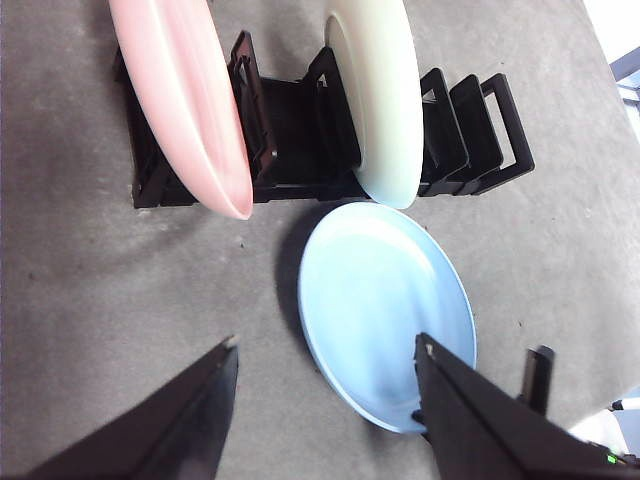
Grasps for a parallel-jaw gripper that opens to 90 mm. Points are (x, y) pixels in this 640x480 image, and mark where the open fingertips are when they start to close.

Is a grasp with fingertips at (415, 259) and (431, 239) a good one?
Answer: Yes

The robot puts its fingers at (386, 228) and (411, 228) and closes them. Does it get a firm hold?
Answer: No

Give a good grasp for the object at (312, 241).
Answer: [[403, 258], [420, 218]]

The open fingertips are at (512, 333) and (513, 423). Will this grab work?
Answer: Yes

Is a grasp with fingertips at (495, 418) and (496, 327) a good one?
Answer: No

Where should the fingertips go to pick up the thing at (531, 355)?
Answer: [[505, 325], [525, 437]]

